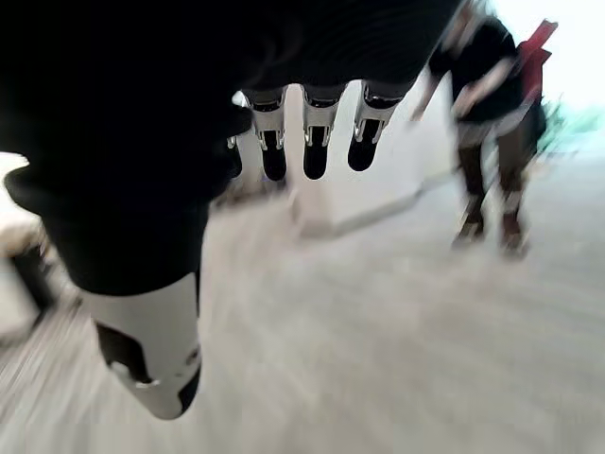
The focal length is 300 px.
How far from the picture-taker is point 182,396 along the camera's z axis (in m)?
0.10

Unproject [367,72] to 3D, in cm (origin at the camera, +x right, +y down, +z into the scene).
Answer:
(1.7, -3.7, 6.6)

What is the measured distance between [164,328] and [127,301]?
0.52 inches

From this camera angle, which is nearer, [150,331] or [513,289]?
[150,331]

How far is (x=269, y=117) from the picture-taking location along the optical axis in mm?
176

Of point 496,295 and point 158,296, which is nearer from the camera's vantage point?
point 158,296

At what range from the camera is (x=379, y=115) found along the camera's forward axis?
11.5 cm

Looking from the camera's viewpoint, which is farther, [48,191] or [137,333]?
[137,333]

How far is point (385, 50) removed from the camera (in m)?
0.06

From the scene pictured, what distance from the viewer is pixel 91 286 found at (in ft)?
0.23

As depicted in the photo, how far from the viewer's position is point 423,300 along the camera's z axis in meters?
1.07

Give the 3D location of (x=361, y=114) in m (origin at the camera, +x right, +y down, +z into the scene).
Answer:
(0.028, -0.048, 0.113)

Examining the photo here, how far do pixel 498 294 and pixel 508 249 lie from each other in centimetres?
42.9

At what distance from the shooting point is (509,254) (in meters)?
1.27

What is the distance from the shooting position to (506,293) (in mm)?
1021

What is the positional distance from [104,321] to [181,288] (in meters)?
0.02

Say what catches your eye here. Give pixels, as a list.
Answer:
- person (492, 114)

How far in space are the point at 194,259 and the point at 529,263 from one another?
56.98 inches
